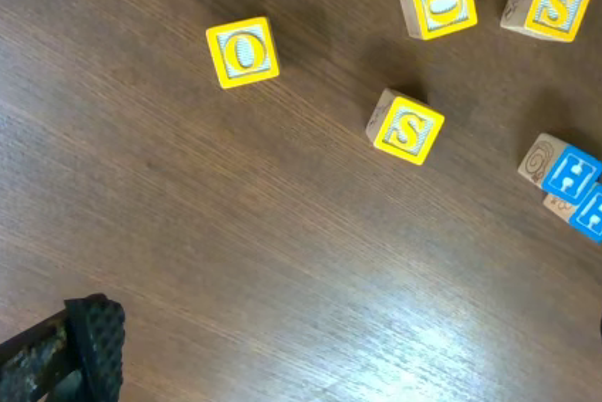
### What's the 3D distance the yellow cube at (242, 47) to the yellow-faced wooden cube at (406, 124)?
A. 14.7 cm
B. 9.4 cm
B. 9.4 cm

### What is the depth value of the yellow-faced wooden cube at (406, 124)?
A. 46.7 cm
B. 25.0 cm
B. 25.0 cm

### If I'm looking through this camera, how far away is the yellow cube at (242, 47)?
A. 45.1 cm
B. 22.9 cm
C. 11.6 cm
B. 22.9 cm

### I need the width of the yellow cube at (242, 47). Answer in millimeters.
30 mm

